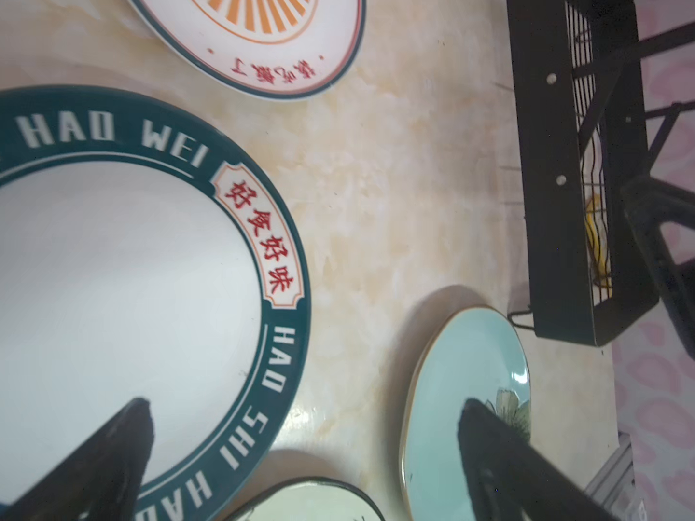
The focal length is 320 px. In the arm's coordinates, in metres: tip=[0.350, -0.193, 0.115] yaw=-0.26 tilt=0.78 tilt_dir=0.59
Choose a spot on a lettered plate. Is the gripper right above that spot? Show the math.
Lettered plate: at (257, 10)
Where the gripper would land: (196, 346)
Offset right in the image ≈ 0.032 m
Offset up in the image ≈ 0.195 m
Image right, in the arm's axes = (cos(yaw), sin(yaw)) = (cos(-0.26), sin(-0.26)) = (0.966, -0.257)
Image up, in the arm's axes = (-sin(yaw), cos(yaw)) = (0.257, 0.966)
Move = offset right * image right + offset up * image up = 0.032 * (0.966, -0.257) + 0.195 * (0.257, 0.966) = (0.081, 0.180) m
Goal = tip + move = (0.350, -0.193) + (0.081, 0.180) = (0.431, -0.013) m
Distance to move = sqrt(0.081^2 + 0.180^2) = 0.197 m
Lined up (within 0.02 m)? 0.197 >= 0.02, so no
